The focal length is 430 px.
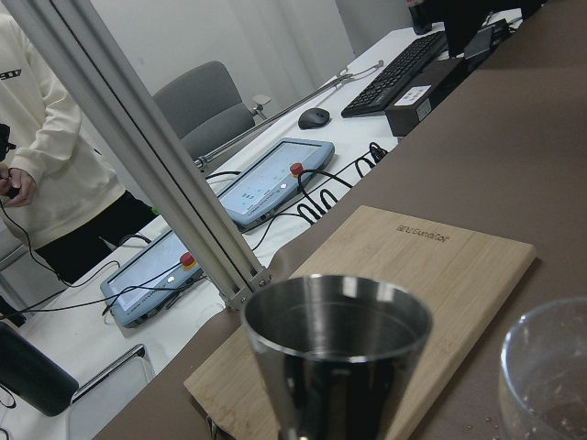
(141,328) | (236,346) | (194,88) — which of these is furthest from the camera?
(194,88)

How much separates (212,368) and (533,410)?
0.373m

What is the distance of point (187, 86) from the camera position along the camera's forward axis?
2126 mm

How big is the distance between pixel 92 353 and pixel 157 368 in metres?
0.206

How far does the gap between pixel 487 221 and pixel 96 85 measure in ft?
1.463

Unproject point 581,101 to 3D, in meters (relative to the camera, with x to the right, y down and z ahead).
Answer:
(0.407, -0.171, 0.599)

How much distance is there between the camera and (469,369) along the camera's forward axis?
37.3cm

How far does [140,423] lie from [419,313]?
41.1 cm

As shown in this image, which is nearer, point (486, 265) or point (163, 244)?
point (486, 265)

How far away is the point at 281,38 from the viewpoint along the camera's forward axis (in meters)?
2.514

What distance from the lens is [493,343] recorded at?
381mm

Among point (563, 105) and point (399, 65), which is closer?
point (563, 105)

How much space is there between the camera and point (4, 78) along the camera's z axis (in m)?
1.160

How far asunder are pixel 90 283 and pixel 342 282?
1009 mm

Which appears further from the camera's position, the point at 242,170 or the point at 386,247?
the point at 242,170

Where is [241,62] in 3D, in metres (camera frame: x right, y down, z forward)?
(-0.326, -0.997, 2.662)

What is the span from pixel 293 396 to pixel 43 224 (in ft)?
4.447

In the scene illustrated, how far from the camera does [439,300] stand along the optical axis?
42.3cm

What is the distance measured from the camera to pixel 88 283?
1080 millimetres

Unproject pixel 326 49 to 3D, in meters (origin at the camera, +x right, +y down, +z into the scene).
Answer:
(0.184, -0.961, 2.374)

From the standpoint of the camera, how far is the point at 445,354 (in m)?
0.376

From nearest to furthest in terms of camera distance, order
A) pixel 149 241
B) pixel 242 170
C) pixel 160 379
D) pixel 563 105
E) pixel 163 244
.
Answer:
pixel 160 379, pixel 563 105, pixel 163 244, pixel 149 241, pixel 242 170

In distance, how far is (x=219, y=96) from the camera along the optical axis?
7.248ft
